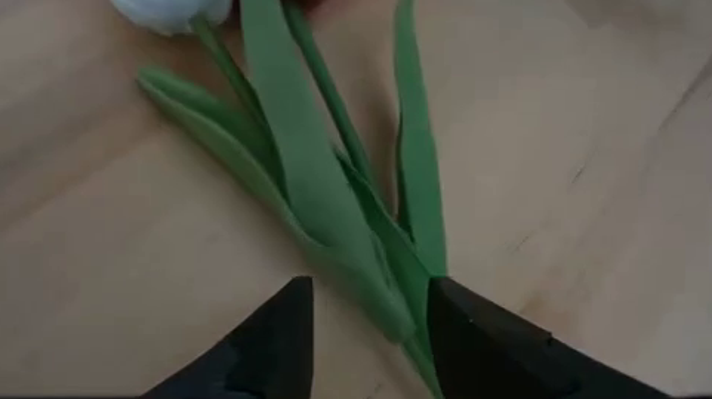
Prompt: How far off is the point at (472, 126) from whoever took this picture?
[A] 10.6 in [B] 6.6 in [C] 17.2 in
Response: B

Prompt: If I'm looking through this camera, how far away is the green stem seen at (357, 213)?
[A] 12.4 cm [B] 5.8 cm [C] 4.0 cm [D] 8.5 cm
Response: A

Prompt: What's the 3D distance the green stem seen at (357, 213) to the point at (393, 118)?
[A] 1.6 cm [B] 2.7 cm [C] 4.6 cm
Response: C

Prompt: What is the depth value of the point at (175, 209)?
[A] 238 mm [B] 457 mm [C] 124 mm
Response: C

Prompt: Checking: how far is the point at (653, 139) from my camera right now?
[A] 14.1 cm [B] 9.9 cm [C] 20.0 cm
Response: C

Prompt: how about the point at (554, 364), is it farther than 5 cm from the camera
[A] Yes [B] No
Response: A

